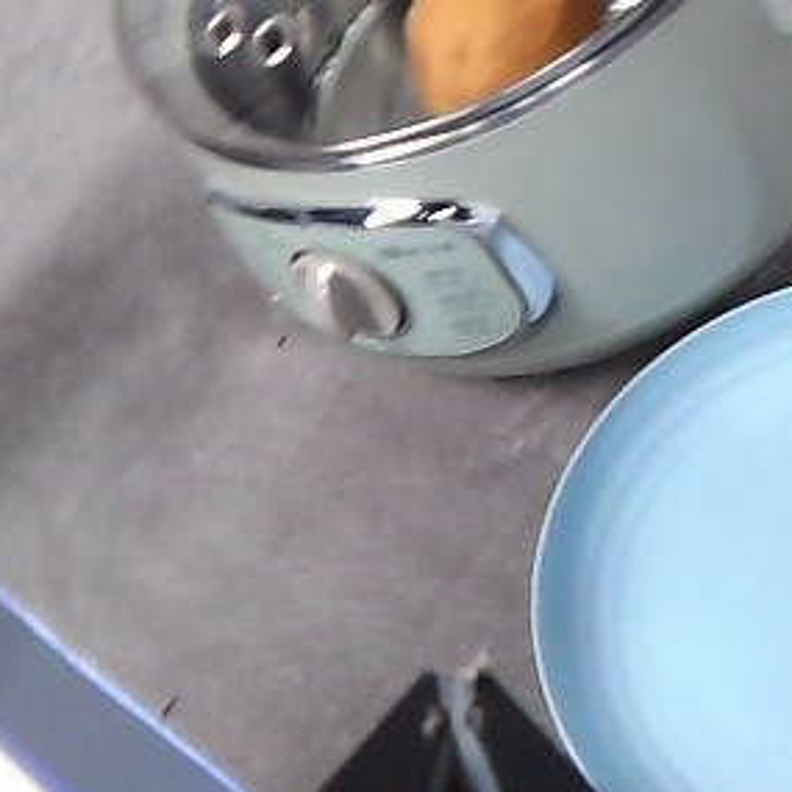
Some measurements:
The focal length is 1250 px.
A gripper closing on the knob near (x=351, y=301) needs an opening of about 0.04 meters.
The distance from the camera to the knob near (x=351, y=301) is 0.39 meters.
